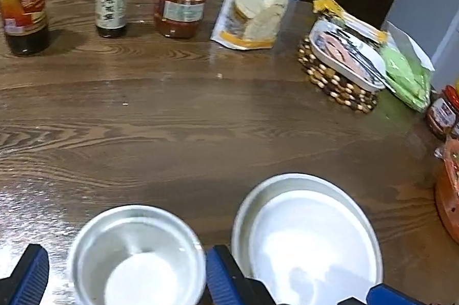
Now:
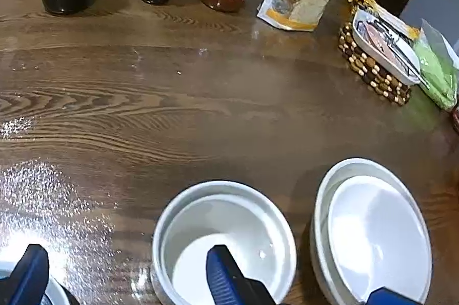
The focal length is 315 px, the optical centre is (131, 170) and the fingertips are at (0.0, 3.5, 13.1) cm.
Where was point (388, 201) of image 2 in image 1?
[328, 215]
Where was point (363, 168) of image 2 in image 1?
[300, 182]
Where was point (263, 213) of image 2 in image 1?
[181, 236]
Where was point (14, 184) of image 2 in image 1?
out of view
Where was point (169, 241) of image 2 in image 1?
[102, 260]
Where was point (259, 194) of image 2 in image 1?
[176, 219]
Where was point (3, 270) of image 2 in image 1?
out of view
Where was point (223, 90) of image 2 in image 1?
[171, 117]
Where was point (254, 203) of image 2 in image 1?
[174, 227]
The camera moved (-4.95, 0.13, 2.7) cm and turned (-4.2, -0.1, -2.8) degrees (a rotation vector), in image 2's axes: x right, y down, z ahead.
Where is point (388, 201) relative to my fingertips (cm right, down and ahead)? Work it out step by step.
In image 1: (328, 215)
Lens distortion: too large to triangulate
Depth ≈ 20.1 cm
Right of the camera ≈ 21.8 cm
Down from the camera ≈ 2.6 cm
Offset = (right, down, depth) - fingertips = (21.8, 2.6, 20.1) - (0.0, 3.5, 13.1) = (21.8, -0.9, 7.0) cm
Is that point where the fingertips would close? no
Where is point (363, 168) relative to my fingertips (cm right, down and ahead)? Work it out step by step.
In image 1: (300, 182)
Lens distortion: too large to triangulate
Depth ≈ 20.5 cm
Right of the camera ≈ 18.7 cm
Down from the camera ≈ -0.2 cm
Offset = (right, down, depth) - fingertips = (18.7, -0.2, 20.5) - (0.0, 3.5, 13.1) = (18.7, -3.7, 7.4) cm
Is that point where the fingertips would close? no
